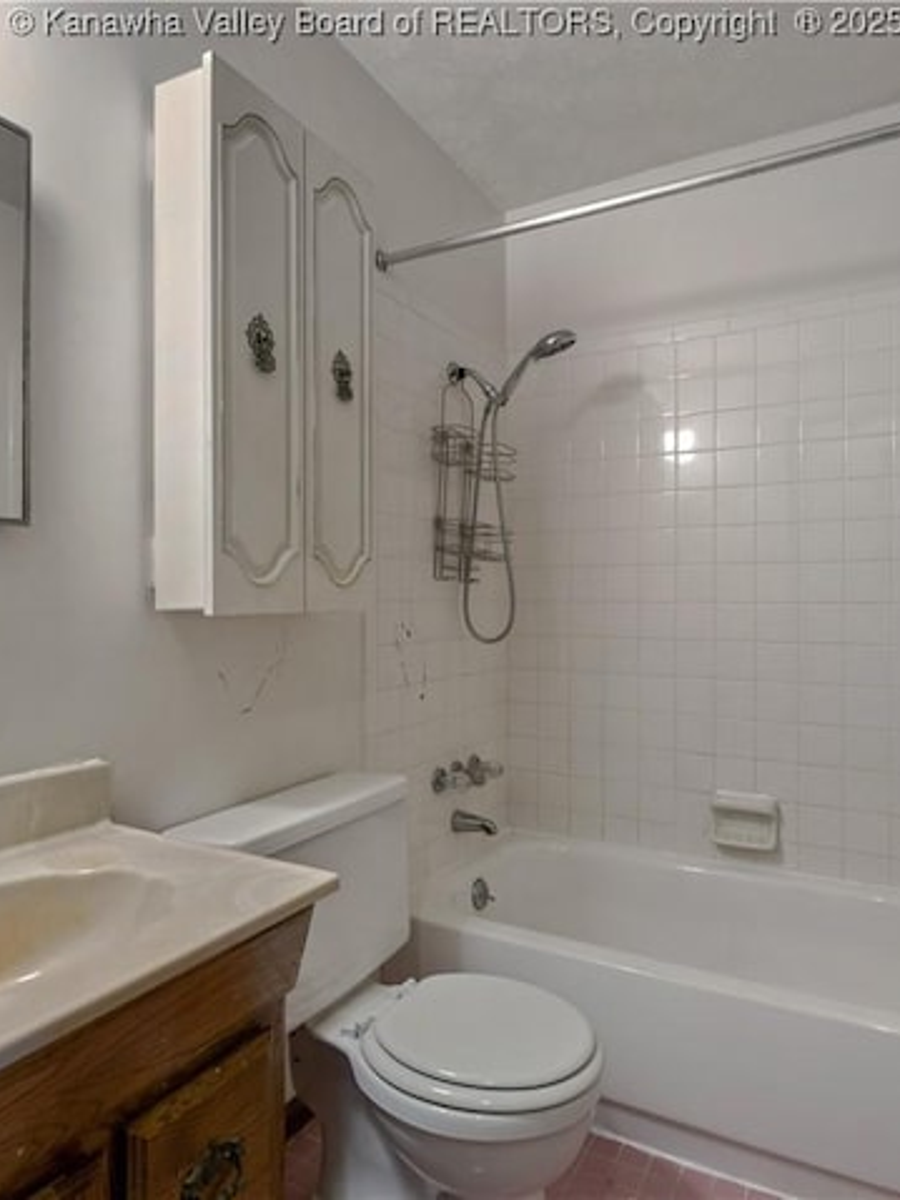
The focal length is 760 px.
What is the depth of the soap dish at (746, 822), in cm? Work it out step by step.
Edges: (710, 822), (781, 822)
Real span ≈ 20.3 cm
Span in pixels = 781 - 710 = 71 px
Distance = focal length * real span / span in pixels = 760 * 20.3 / 71 = 217.3 cm
